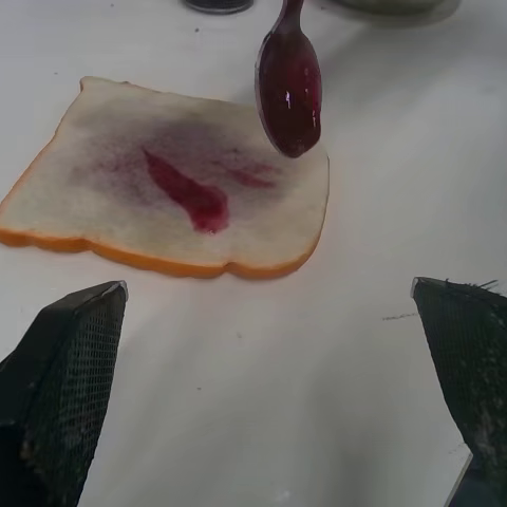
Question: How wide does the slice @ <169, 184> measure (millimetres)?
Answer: 127 millimetres

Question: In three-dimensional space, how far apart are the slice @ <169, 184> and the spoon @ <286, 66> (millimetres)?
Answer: 69 millimetres

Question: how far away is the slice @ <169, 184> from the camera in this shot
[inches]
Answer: 7 inches

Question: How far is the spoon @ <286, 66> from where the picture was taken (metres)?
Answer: 0.14 metres

